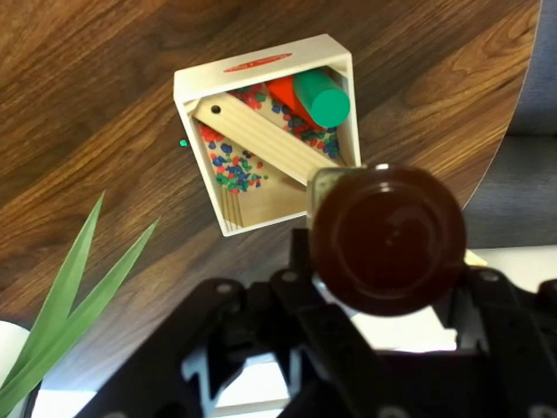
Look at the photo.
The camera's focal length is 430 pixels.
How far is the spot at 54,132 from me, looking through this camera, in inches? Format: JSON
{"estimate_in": 14.3}
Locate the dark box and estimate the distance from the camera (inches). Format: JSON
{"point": null, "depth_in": null}
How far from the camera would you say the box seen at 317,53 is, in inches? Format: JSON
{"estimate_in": 12.7}
